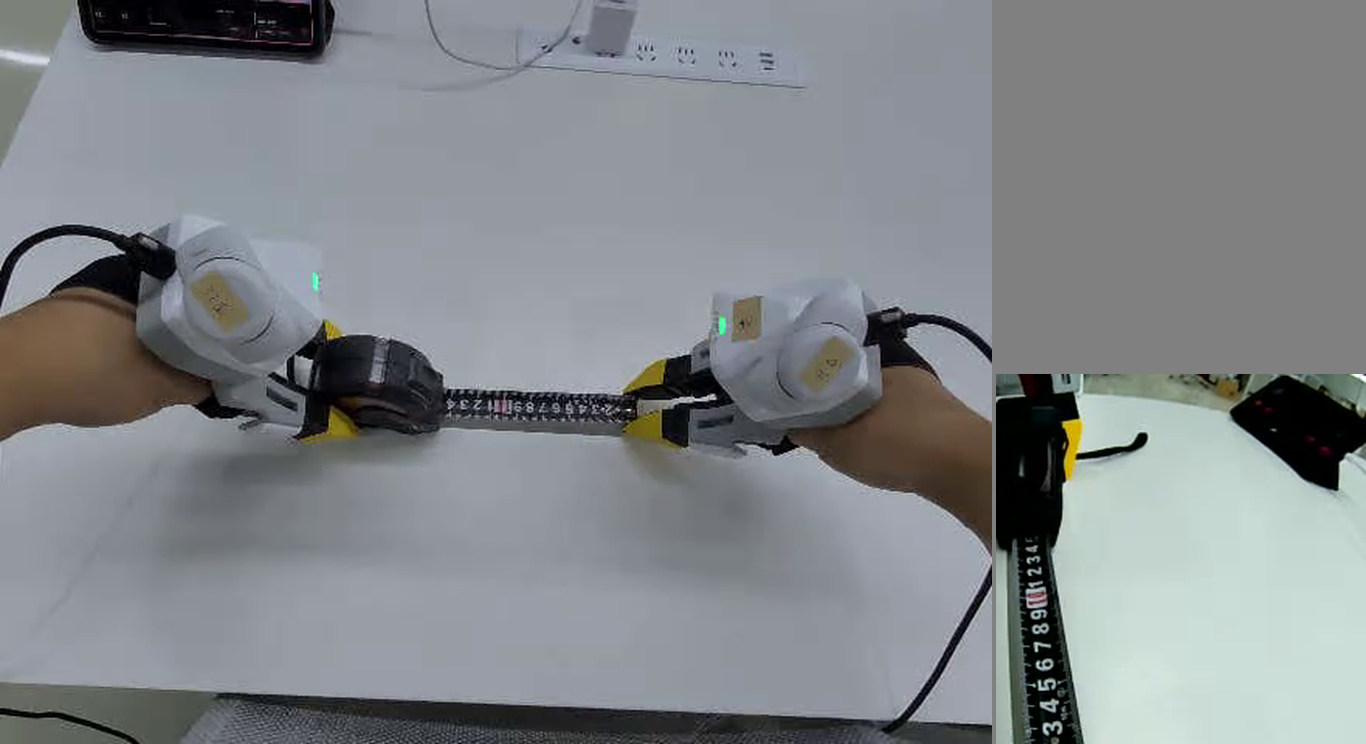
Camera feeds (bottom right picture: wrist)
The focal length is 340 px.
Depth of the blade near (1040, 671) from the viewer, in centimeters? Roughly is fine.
Approximately 13 cm.
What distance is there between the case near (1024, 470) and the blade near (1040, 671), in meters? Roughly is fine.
Approximately 0.11 m.
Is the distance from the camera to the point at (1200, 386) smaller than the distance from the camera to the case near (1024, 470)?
No.
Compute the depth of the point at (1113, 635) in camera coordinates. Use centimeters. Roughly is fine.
Approximately 17 cm.
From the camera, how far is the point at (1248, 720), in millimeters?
Approximately 162 mm.
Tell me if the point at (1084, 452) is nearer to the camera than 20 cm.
No.
